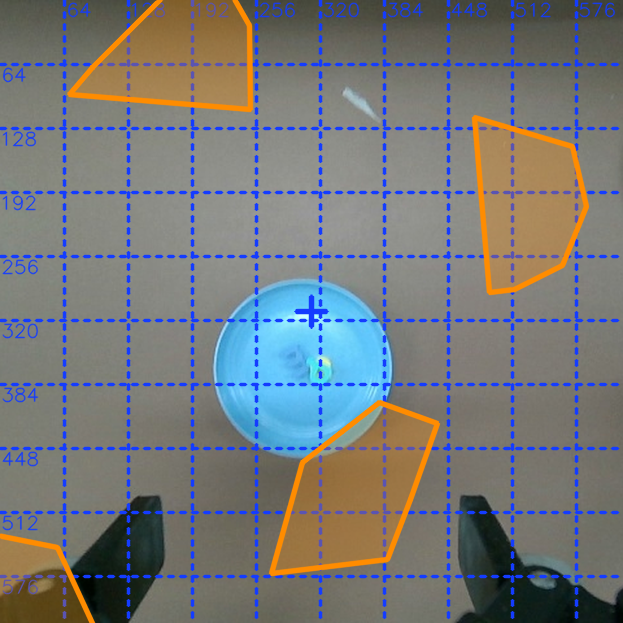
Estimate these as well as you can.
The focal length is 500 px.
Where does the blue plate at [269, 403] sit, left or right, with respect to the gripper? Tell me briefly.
Left, judging by the image.
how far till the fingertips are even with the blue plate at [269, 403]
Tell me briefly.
The blue plate at [269, 403]: 40.4 centimeters.
